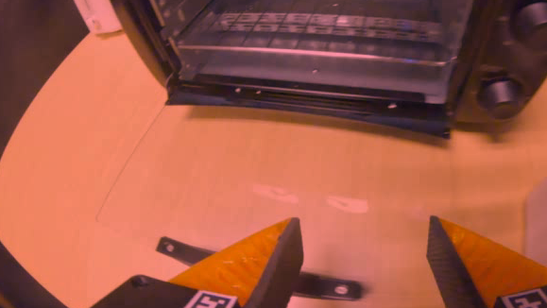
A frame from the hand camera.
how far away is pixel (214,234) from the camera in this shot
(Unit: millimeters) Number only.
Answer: 240
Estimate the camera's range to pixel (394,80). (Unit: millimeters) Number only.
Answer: 240
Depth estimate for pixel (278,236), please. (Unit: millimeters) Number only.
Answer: 139
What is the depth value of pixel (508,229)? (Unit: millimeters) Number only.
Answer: 176
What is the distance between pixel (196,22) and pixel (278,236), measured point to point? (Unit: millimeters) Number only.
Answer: 261
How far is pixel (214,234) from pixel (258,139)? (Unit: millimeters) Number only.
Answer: 107
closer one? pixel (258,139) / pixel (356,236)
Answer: pixel (356,236)
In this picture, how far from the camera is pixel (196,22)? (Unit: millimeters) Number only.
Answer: 291
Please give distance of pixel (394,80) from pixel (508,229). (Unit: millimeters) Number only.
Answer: 171
